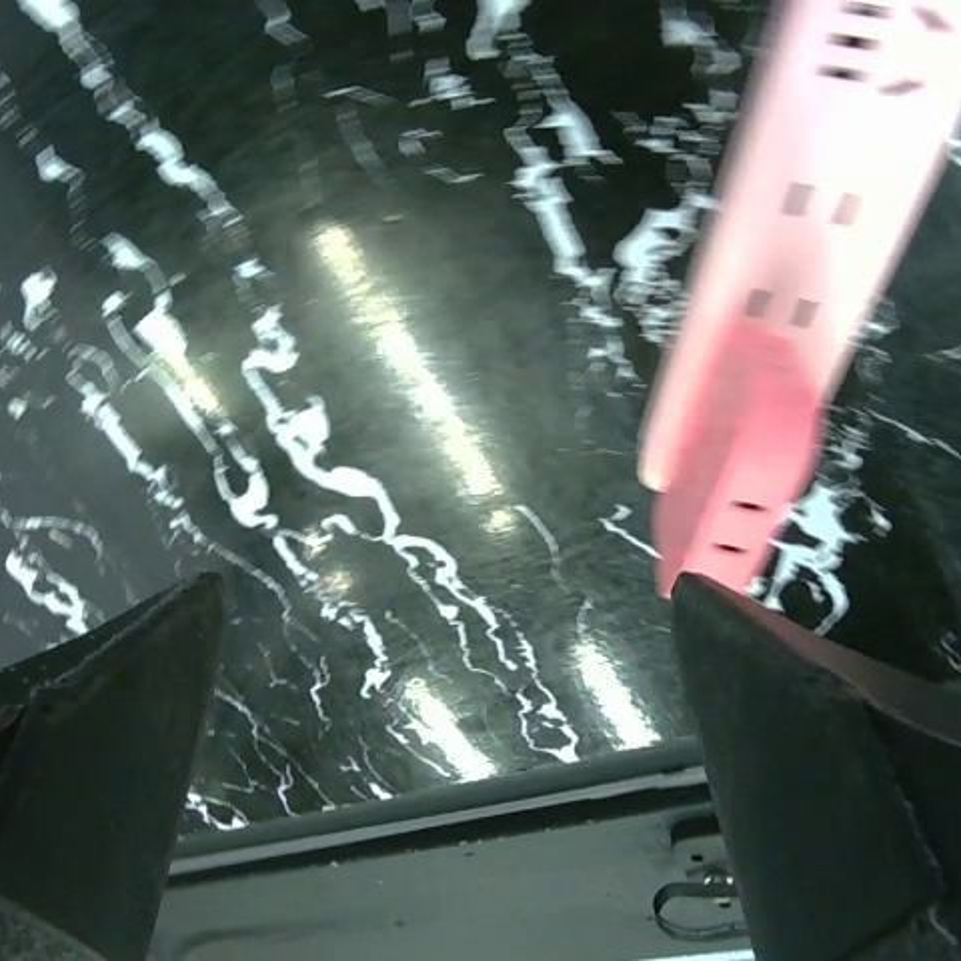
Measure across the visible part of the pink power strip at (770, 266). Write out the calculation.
Actual size ≈ 4.8 cm
Edge pixels: (704, 236), (872, 312)
Size in pixels = sqrt((872 - 704)^2 + (312 - 236)^2) = 184 px
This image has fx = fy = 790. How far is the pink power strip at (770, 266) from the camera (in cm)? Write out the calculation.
Distance = focal length * actual size / size in pixels = 790 * 4.8 / 184 = 20.6 cm
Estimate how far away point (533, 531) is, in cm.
30.0
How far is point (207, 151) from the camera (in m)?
0.244
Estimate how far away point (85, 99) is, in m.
0.243
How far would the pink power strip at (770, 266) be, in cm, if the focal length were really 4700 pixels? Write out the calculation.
Distance = focal length * actual size / size in pixels = 4700 * 4.8 / 184 = 122.6 cm
